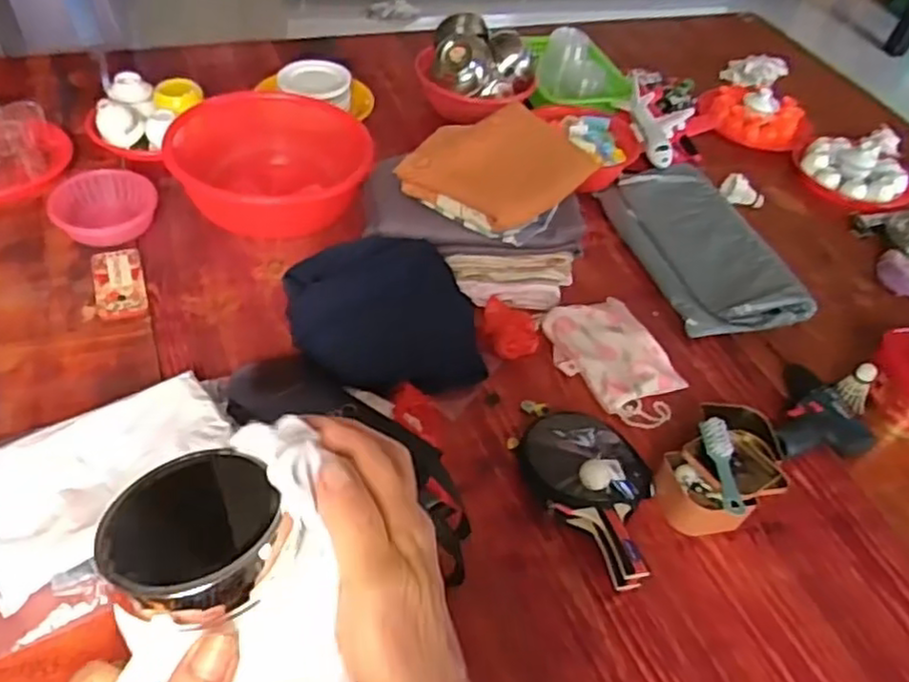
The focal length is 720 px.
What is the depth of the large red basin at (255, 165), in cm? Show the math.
Edge pixels: (161, 160), (374, 160)
Real size ≈ 38.7 cm
Apparent size = 374 - 161 = 213 px
Depth = focal length × real size / apparent size = 720 × 38.7 / 213 = 130.8 cm
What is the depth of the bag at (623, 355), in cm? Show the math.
Edge pixels: (553, 307), (667, 421)
Real size ≈ 25.3 cm
Apparent size = √((667 - 553)² + (421 - 307)²) = 161 px
Depth = focal length × real size / apparent size = 720 × 25.3 / 161 = 113.1 cm
